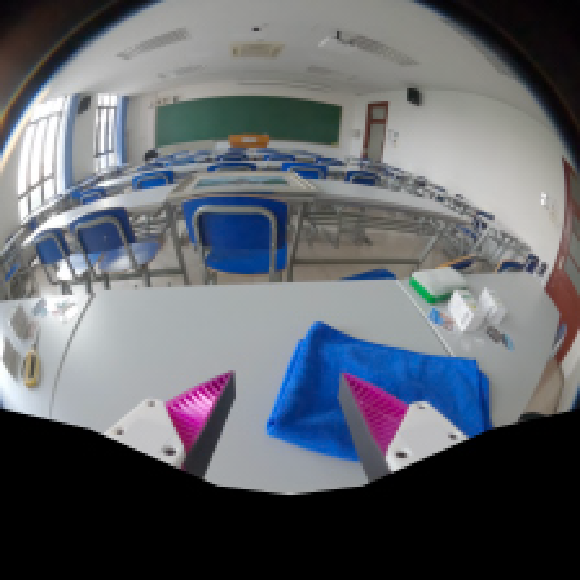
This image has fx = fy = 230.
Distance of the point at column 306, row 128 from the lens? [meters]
5.415 meters or so.
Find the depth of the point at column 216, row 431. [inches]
That's 3.7 inches.
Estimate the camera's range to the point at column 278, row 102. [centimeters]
That's 471.7 centimeters.
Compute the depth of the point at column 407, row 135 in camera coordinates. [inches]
Looks like 149.1 inches.
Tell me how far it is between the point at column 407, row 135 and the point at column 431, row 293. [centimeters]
Close to 552.2 centimeters.
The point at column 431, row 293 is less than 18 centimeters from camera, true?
No.
